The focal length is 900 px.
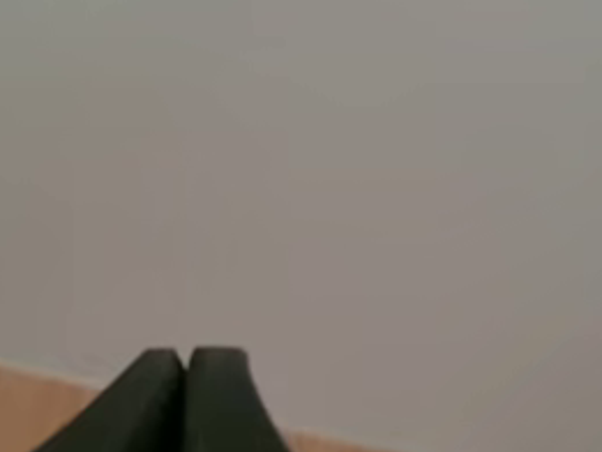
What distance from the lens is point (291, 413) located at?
442mm

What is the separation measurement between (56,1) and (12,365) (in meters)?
0.174

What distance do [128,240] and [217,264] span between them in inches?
1.68

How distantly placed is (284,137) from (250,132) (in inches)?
0.61

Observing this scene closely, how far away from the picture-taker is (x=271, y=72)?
1.280 ft

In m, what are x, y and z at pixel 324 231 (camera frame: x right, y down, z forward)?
(0.010, 0.002, 0.414)

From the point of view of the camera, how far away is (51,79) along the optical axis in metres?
0.389

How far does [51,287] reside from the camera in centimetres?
42.0

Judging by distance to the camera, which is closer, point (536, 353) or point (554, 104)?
point (554, 104)

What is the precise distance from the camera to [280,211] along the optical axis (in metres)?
0.410

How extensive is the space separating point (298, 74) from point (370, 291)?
10.7cm

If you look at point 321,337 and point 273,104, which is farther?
point 321,337

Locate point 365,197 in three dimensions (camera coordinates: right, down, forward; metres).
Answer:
(0.029, -0.014, 0.409)

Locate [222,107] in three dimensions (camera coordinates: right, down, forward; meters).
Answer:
(-0.035, -0.053, 0.395)

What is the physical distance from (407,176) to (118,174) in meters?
0.130

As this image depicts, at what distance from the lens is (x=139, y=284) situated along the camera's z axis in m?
0.420

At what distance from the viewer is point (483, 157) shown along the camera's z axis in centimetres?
40.4

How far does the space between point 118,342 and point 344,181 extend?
0.433ft

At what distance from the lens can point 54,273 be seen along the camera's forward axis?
0.418m

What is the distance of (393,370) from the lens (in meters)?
0.436
